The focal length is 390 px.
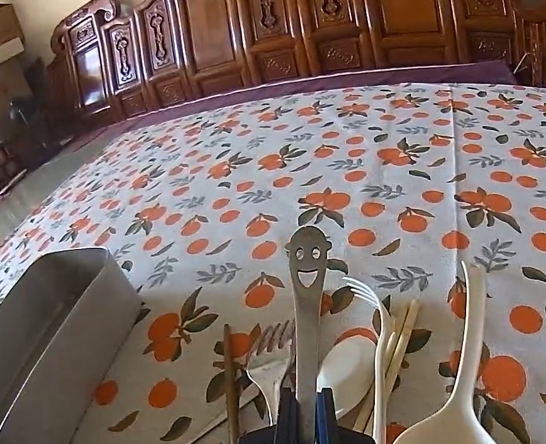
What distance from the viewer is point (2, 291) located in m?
0.424

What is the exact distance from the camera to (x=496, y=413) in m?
0.146

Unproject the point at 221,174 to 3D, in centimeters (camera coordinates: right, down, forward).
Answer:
(-6.0, -5.7, 45.4)

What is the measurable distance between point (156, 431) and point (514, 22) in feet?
4.205

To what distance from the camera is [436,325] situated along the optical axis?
7.88 inches

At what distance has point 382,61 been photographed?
113.7 centimetres

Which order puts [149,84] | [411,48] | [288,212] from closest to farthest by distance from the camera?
1. [288,212]
2. [411,48]
3. [149,84]

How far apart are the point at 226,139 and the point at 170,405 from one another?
0.417m

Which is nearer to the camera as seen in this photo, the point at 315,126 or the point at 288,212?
the point at 288,212

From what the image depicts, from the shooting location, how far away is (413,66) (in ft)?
3.509

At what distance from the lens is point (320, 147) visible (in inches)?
17.38

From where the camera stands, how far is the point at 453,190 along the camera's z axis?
0.999 ft

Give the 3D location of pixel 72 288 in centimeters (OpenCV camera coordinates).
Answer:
(-19.1, 5.4, 33.0)

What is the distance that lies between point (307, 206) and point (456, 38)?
101.6cm

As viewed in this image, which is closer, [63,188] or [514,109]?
[514,109]

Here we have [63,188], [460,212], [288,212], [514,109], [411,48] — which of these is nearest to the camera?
[460,212]

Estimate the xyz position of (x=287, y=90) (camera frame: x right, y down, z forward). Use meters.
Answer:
(0.036, -0.402, 1.133)

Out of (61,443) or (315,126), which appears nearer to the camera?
(61,443)

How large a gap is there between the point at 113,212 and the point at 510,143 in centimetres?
47.3

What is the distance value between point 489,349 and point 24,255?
1.883ft

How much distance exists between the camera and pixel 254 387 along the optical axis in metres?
0.202

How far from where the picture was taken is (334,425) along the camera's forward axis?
90 millimetres

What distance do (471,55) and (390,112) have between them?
30.85 inches
